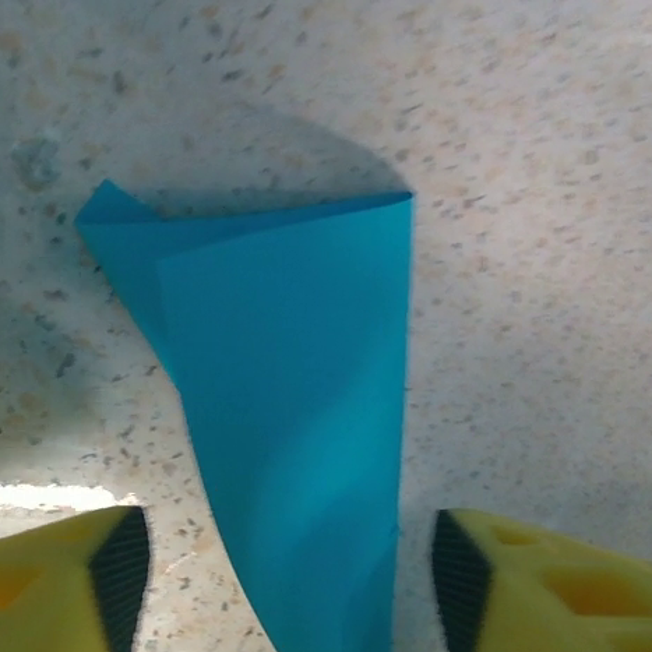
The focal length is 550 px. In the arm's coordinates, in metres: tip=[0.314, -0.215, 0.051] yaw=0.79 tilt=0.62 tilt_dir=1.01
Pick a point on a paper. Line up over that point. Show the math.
Paper: at (296, 405)
Where the gripper would land: (197, 442)
Error right in the picture: about 0.025 m
Error up in the picture: about 0.003 m
Picture right, in the arm's axes = (cos(yaw), sin(yaw)) = (cos(0.79), sin(0.79)) = (0.704, 0.710)
Picture up, in the arm's axes = (-sin(yaw), cos(yaw)) = (-0.710, 0.704)
Move = error right * picture right + error up * picture up = 0.025 * (0.704, 0.710) + 0.003 * (-0.710, 0.704) = (0.015, 0.020) m
Goal = tip + move = (0.314, -0.215) + (0.015, 0.020) = (0.329, -0.195) m
Length of the move = sqrt(0.015^2 + 0.020^2) = 0.025 m
Already lined up (within 0.02 m)? 0.025 >= 0.02, so no
